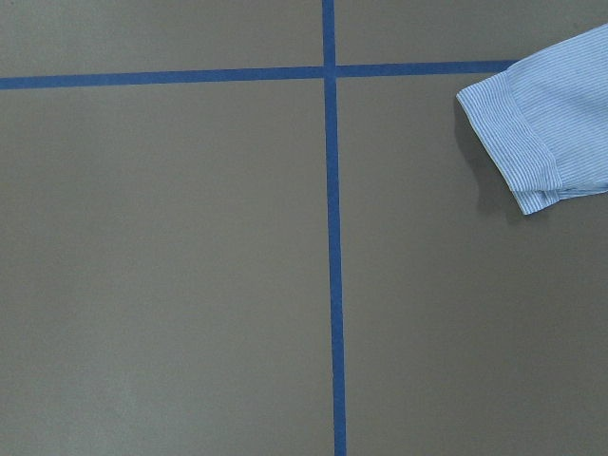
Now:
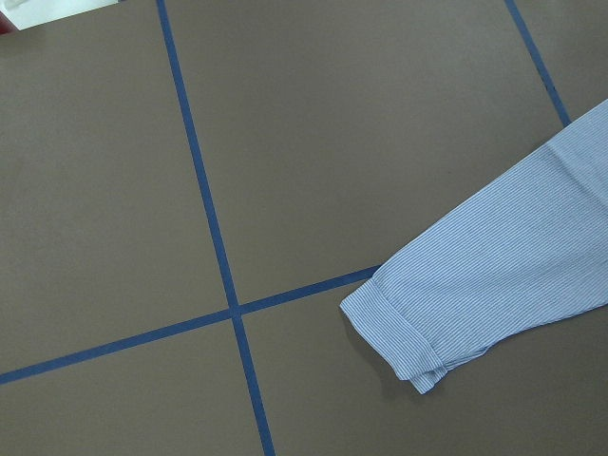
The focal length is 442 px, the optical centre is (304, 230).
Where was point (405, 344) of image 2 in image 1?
[525, 153]
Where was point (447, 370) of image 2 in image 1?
[560, 198]
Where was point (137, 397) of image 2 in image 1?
[199, 140]
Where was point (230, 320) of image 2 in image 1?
[322, 80]
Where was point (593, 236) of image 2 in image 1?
out of view
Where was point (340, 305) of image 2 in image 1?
[458, 93]
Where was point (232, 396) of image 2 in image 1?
[307, 166]
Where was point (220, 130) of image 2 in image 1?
out of view
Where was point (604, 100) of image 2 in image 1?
out of view
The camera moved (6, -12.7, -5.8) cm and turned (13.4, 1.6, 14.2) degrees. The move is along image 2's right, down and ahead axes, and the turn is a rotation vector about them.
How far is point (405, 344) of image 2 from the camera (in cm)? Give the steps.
Match in image 1: (525, 153)
Lens distortion: small
Without the rotation = (525, 153) rotated by (-13.4, -1.6, -14.2) degrees = (492, 208)
Parallax in y = 208 - 344 = -136 px
Pixels from centre = 208 - 230 = -22 px
Depth = (focal length · move down - pixels from centre · move ahead) / parallax = (442 · (-12.7) - (-22) · (-5.8)) / (-136) = (-5613.4 - 127.6) / (-136) = -5741 / (-136) = 42.2 cm
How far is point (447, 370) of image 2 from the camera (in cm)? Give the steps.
Match in image 1: (560, 198)
Lens distortion: small
Without the rotation = (560, 198) rotated by (-13.4, -1.6, -14.2) degrees = (540, 241)
Parallax in y = 241 - 370 = -129 px
Pixels from centre = 241 - 230 = 11 px
Depth = (focal length · move down - pixels from centre · move ahead) / parallax = (442 · (-12.7) - 11 · (-5.8)) / (-129) = (-5613.4 - (-63.8)) / (-129) = -5549.6 / (-129) = 43.0 cm
